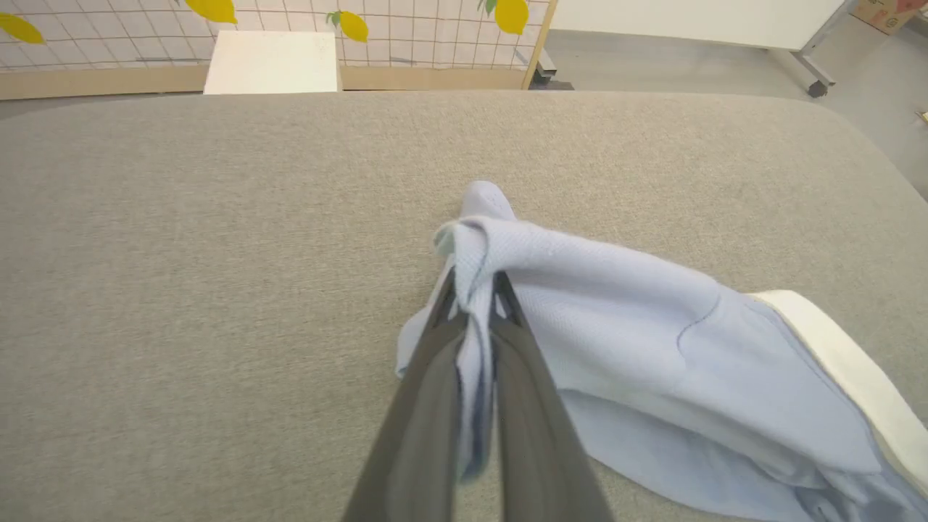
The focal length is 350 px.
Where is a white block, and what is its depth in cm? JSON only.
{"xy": [272, 61], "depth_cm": 65.4}
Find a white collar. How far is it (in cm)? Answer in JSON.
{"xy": [848, 370], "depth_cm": 18.2}
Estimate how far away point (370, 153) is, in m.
0.287
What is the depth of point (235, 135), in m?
0.278
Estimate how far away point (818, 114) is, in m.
0.480
